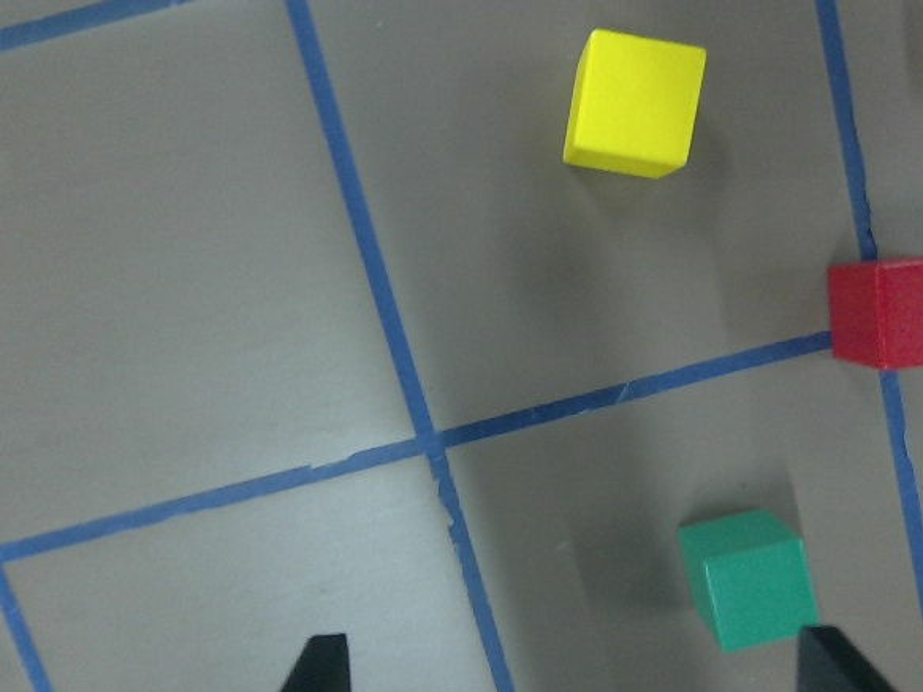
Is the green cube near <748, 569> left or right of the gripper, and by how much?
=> right 9.8 cm
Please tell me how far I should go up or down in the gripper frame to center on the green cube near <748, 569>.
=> down 5.2 cm
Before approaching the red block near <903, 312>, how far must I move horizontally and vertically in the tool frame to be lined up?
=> right 16.3 cm; up 6.9 cm
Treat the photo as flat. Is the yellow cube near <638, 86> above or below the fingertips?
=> above
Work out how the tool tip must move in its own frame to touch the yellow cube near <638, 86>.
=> right 4.0 cm; up 16.5 cm; forward 17.0 cm
